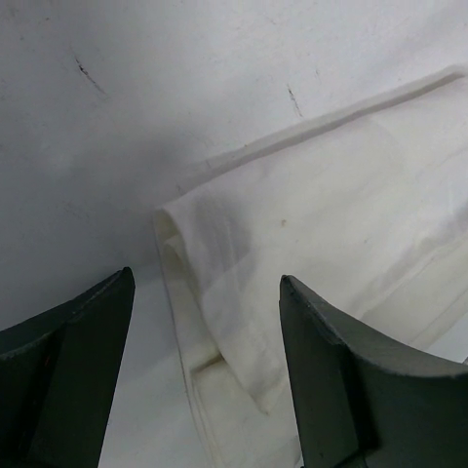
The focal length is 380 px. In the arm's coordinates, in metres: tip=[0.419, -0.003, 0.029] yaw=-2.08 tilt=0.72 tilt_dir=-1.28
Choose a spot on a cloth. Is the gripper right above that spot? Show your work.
Cloth: at (399, 212)
Going straight down, the gripper lands at: (194, 271)
Offset right in the picture ≈ 0.135 m
Offset up in the picture ≈ 0.003 m
Picture right, in the arm's axes = (cos(yaw), sin(yaw)) = (cos(-2.08), sin(-2.08)) = (-0.487, -0.873)
Picture up, in the arm's axes = (-sin(yaw), cos(yaw)) = (0.873, -0.487)
Move = offset right × picture right + offset up × picture up = 0.135 × (-0.487, -0.873) + 0.003 × (0.873, -0.487) = (-0.063, -0.119) m
Target = tip + move = (0.419, -0.003) + (-0.063, -0.119) = (0.356, -0.122) m
Length of the move = √((-0.063)² + (-0.119)²) = 0.135 m
Lined up (within 0.02 m)? 0.135 ≥ 0.02, so no
